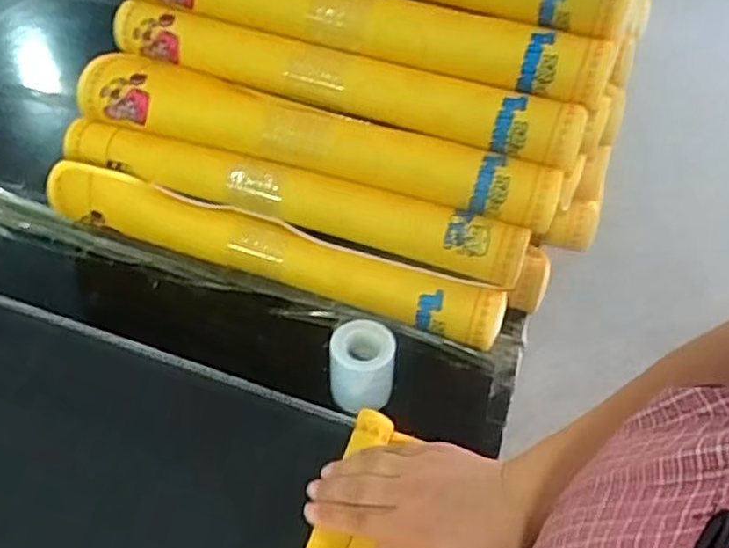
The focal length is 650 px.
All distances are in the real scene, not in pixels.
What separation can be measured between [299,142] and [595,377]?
1.36m

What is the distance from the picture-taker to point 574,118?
1.938 ft

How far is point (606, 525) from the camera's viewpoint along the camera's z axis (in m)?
0.27

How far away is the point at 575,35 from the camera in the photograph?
0.61 metres

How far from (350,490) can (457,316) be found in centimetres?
20.6

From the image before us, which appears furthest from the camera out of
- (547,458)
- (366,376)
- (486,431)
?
(486,431)

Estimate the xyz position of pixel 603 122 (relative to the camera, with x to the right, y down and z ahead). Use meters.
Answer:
(0.238, -0.151, 0.650)

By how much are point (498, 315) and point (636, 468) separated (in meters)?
0.35

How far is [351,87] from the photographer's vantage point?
0.66 m

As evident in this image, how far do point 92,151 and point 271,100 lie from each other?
209 millimetres

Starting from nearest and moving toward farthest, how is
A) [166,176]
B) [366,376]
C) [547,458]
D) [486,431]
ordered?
1. [547,458]
2. [366,376]
3. [486,431]
4. [166,176]

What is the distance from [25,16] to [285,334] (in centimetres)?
116.8

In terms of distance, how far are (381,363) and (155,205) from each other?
0.32 m

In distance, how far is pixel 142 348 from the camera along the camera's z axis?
2.045 ft

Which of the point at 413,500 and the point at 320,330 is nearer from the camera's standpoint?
the point at 413,500

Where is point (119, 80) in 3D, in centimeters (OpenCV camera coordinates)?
(-26.5, -20.9, 69.1)

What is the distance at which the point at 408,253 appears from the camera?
64.6cm

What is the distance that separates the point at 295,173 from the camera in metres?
0.67

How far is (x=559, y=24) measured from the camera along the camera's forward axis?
601 millimetres

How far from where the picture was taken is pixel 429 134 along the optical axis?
649 mm

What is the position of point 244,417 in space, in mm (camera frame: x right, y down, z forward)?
(-105, 124, 572)

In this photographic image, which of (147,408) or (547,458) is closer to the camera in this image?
(547,458)

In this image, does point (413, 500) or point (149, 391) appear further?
point (149, 391)
